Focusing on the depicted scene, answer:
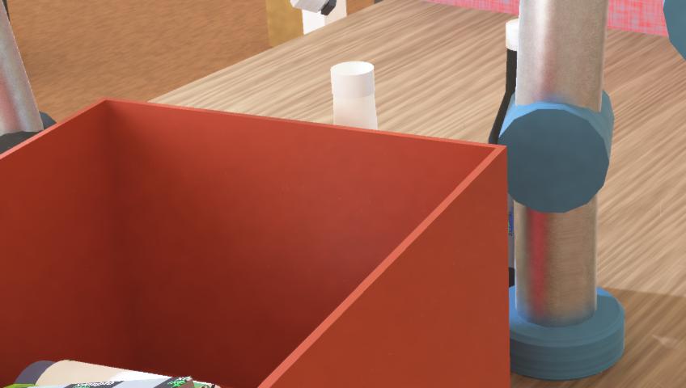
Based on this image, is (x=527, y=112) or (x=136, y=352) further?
(x=136, y=352)

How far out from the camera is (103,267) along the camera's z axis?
978 mm

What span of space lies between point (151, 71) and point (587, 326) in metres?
2.836

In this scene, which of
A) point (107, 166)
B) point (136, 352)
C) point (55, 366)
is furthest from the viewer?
point (136, 352)

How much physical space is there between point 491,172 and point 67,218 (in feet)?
0.994

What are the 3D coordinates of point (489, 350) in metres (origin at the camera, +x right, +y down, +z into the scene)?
(0.091, 0.098, 0.851)

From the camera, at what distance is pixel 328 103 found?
1.567m

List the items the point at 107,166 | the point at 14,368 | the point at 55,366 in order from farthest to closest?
the point at 107,166 > the point at 14,368 > the point at 55,366

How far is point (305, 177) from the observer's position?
2.961 feet

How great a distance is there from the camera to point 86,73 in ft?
12.244

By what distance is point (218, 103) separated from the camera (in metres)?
1.587

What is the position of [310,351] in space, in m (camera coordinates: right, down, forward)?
(-0.015, 0.072, 0.625)

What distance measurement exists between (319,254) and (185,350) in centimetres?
15.6

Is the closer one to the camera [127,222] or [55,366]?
[55,366]

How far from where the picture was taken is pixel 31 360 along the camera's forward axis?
0.918 m

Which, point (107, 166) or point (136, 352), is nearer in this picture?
point (107, 166)

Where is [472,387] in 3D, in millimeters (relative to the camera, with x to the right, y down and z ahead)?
(79, 118, 833)

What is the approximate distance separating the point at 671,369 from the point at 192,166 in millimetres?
379

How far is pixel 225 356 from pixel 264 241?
11.0 cm

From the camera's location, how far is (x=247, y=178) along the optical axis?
92.5cm

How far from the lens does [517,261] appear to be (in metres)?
0.999

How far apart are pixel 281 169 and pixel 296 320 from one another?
0.115m

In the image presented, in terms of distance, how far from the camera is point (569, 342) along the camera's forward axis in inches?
38.54
